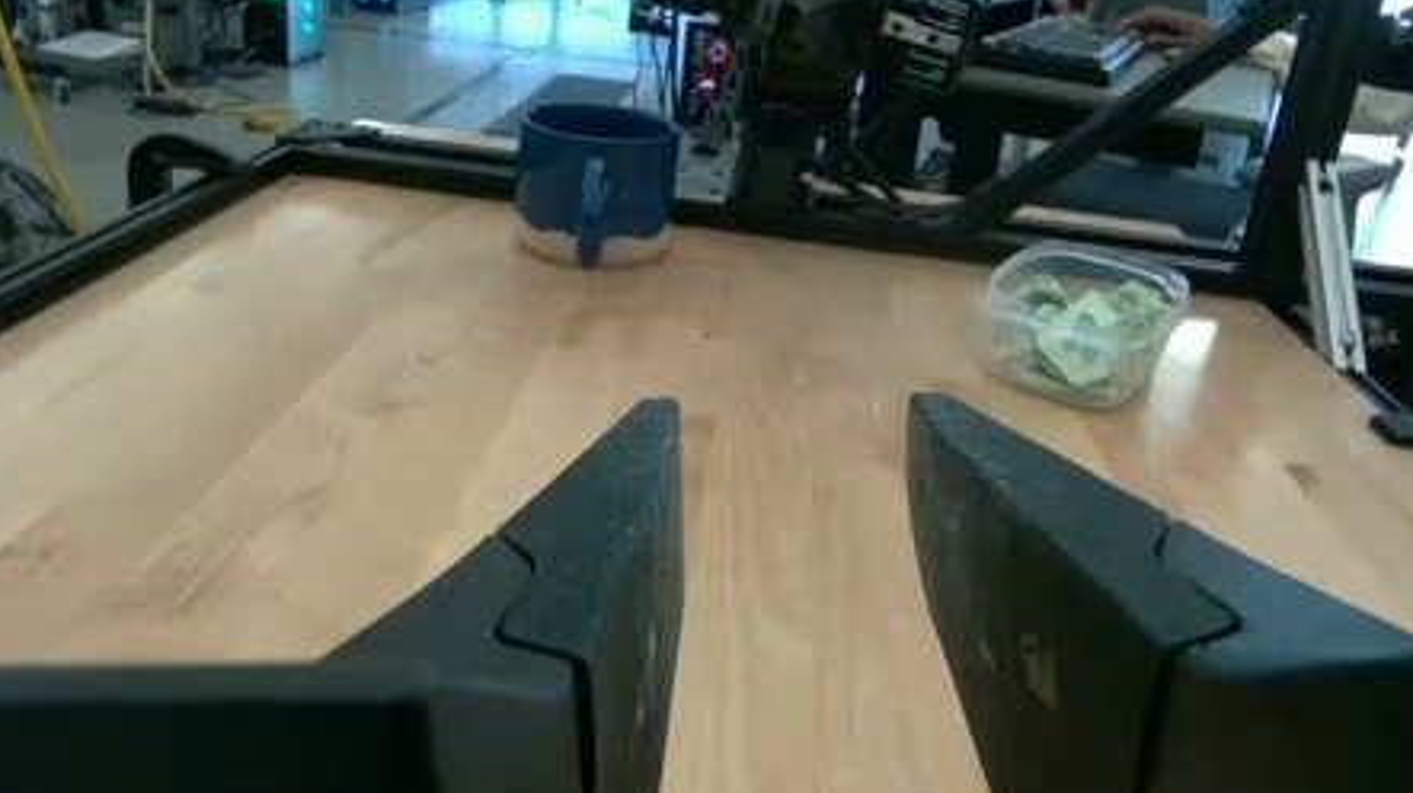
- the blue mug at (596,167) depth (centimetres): 62
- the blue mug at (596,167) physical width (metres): 0.10
